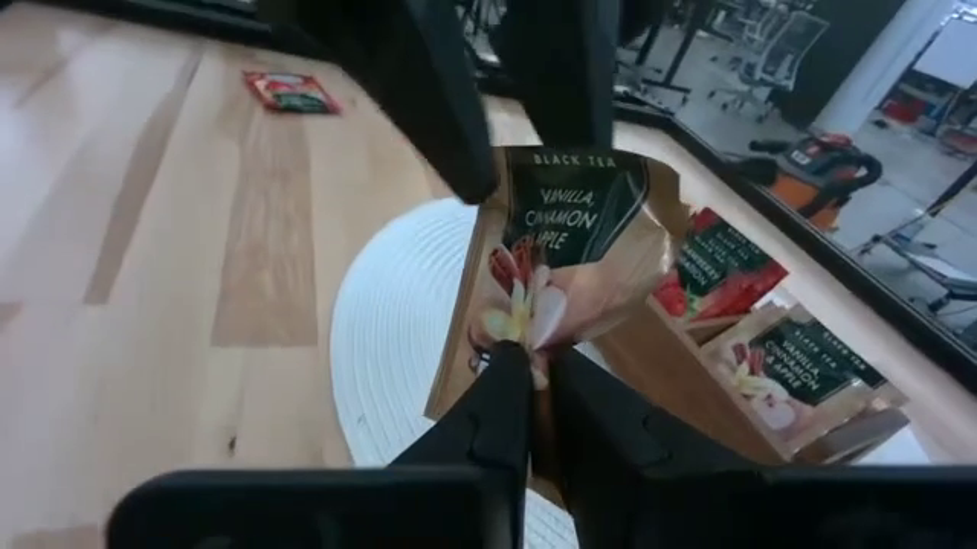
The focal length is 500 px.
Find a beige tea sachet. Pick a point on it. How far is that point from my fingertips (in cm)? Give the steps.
Where the fingertips would meet: pixel (538, 361), depth ≈ 10.9 cm
Beige tea sachet: pixel (564, 241), depth ≈ 11.1 cm
Forward = object depth − fingertip depth = 11.1 − 10.9 = 0.2 cm
Right of the fingertips ≈ 0.6 cm
Down from the fingertips ≈ -2.6 cm
Straight-line distance = √(forward² + right² + down²) = √(0.2² + 0.6² + (-2.6)²) = 2.7 cm
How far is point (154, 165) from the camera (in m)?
0.30
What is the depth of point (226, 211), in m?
0.29
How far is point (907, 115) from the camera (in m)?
3.75
